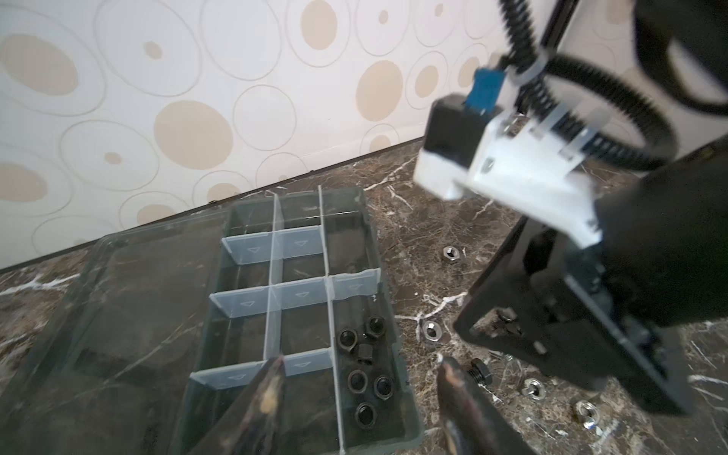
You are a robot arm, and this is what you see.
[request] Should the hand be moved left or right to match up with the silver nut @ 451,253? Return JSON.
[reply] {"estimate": "right"}
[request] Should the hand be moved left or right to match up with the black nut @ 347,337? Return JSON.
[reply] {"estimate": "left"}
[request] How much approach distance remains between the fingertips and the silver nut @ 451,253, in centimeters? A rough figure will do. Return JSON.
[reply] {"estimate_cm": 25}
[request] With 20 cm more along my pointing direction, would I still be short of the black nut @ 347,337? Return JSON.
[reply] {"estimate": false}
